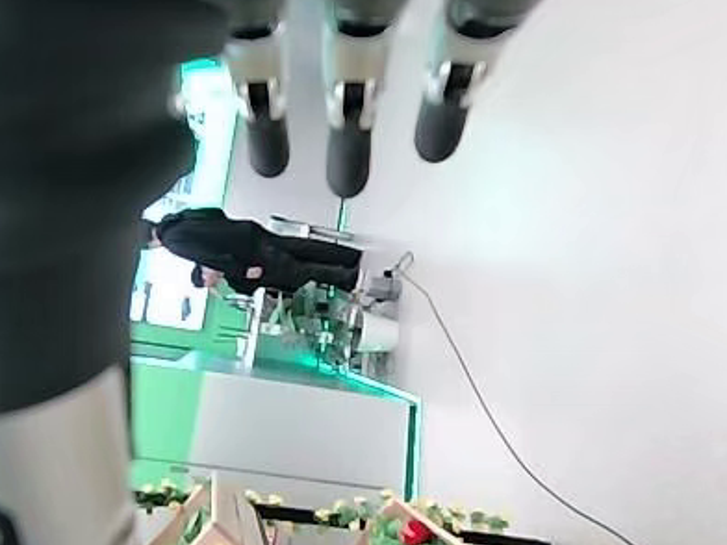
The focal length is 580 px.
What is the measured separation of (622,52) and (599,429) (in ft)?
3.343

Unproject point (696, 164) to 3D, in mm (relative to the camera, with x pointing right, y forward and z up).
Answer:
(711, 1438, 232)

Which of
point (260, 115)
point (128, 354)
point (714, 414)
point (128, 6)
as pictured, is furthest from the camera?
point (714, 414)

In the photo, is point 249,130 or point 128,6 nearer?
point 128,6

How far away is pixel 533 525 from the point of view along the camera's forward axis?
5.570 feet

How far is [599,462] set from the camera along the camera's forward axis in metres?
1.489

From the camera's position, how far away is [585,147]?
1849 millimetres

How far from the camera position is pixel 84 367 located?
0.215 feet

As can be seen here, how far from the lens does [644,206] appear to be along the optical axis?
156.2cm

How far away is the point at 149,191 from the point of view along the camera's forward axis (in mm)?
63

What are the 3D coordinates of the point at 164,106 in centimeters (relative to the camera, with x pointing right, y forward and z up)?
(-2.1, 6.1, 1.8)

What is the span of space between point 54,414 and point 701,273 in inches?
57.90

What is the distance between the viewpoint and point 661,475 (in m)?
1.312

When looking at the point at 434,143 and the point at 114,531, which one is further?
the point at 434,143

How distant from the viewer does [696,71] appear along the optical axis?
1.497 m

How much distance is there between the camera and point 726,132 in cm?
137.7

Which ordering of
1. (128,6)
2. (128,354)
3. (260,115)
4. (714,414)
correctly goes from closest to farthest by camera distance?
(128,6) → (128,354) → (260,115) → (714,414)

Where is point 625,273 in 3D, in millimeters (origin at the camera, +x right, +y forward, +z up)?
(629, 1567, -7)

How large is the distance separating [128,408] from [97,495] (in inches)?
0.48

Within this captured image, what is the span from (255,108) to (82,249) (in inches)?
4.75

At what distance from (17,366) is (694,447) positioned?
1.411 meters

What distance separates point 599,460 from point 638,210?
2.012 ft

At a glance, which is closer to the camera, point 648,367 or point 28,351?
point 28,351
